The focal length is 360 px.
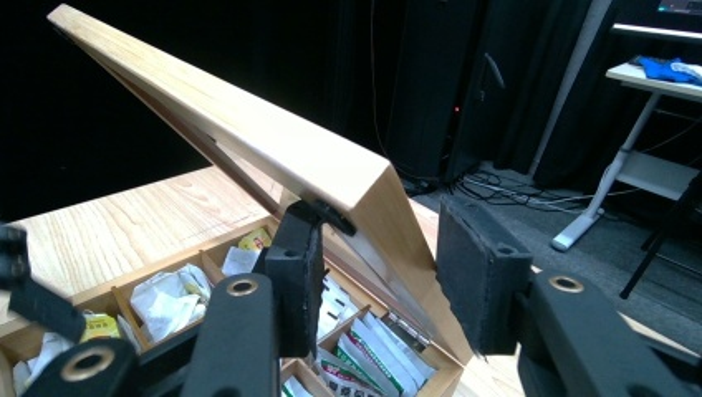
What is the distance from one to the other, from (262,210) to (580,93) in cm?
183.3

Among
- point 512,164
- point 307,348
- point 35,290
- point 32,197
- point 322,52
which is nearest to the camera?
point 307,348

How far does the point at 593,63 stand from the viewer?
1.674 m

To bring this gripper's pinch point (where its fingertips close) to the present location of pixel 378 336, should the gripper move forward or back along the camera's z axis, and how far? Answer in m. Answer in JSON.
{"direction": "forward", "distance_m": 0.146}

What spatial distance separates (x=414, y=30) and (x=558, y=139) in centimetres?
97.3

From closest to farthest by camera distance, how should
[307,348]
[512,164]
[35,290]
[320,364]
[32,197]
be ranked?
1. [307,348]
2. [35,290]
3. [320,364]
4. [32,197]
5. [512,164]

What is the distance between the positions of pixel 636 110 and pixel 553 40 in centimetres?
50.2

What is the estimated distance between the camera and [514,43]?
1623 mm

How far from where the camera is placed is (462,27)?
1.412m

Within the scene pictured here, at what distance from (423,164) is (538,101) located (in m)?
0.727

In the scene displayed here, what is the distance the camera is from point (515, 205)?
1881 mm

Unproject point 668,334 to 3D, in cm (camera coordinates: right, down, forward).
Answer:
(110.4, 47.6, 124.4)

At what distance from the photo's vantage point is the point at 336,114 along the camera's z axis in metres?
1.535

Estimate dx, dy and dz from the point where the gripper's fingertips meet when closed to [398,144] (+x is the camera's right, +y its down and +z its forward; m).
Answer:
(0.228, -0.272, 1.675)

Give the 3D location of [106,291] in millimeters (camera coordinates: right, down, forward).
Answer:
(-183, 71, 268)

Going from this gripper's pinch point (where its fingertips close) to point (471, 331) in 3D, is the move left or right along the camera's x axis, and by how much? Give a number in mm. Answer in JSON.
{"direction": "right", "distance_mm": 18}

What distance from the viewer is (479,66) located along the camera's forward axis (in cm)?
149.2

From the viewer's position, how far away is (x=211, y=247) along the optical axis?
32.0cm

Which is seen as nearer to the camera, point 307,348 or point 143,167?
point 307,348

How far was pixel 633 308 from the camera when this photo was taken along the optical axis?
1335 millimetres

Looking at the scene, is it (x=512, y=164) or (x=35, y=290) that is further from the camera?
(x=512, y=164)

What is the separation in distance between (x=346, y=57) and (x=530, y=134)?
1169mm

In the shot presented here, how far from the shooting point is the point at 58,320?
0.181m

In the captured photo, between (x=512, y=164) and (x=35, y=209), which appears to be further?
(x=512, y=164)

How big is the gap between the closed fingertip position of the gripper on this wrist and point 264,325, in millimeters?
61

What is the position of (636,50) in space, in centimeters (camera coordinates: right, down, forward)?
(127.1, -65.7, 158.7)

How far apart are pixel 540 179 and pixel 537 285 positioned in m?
2.196
